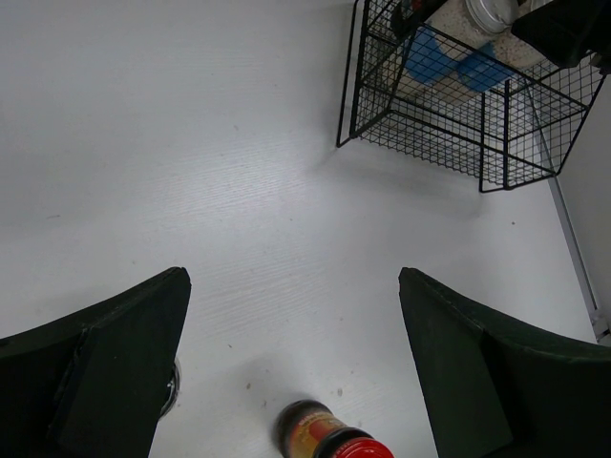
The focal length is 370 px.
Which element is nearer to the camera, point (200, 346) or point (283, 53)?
point (200, 346)

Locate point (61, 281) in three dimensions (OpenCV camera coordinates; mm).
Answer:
(-228, 44, 341)

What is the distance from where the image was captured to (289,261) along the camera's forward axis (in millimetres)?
429

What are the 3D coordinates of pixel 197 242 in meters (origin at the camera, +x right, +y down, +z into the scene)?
(-0.117, 0.009, 0.393)

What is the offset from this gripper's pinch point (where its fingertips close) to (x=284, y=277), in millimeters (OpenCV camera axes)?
(-20, 32, 274)

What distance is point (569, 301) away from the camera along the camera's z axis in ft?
1.973

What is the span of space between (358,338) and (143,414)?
36.5 cm

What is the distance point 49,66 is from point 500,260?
61.0 cm

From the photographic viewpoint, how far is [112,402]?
3.51 inches

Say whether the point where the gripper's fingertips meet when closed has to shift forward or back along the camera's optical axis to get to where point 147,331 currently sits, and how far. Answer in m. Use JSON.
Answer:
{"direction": "back", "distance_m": 0.041}

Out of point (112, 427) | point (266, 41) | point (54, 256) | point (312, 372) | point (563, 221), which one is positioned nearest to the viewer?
point (112, 427)

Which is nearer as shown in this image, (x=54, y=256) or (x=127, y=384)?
(x=127, y=384)

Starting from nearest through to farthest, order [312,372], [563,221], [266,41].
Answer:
[312,372], [266,41], [563,221]

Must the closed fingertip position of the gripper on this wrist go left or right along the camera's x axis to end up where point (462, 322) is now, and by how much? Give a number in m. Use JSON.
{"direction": "right", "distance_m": 0.043}

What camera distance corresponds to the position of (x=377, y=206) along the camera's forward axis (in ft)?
1.590

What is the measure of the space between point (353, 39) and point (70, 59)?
0.344 metres

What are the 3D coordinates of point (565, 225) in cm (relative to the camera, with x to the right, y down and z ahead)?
(45.2, -1.5, 64.9)

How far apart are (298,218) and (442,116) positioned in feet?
0.860

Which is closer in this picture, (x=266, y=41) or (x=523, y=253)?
(x=266, y=41)

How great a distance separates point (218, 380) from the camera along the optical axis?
15.01 inches

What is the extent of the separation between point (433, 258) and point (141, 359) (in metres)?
0.458

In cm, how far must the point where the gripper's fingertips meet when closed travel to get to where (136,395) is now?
6.9

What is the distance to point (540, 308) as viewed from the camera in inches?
22.58

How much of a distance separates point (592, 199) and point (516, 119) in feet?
0.624

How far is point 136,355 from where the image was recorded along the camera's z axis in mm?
102

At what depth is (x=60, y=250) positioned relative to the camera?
34.5cm

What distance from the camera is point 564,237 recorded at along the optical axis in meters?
0.633
